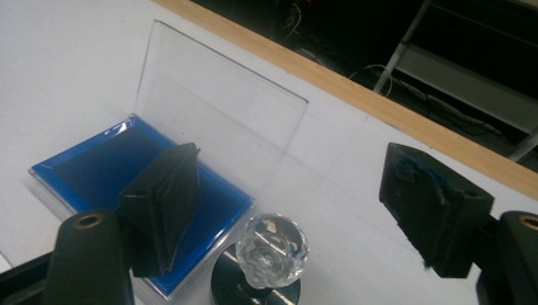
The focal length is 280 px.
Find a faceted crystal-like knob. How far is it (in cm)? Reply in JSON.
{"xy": [272, 247], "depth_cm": 12.5}
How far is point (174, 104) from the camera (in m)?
0.227
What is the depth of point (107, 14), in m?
0.390
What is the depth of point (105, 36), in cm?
35.2
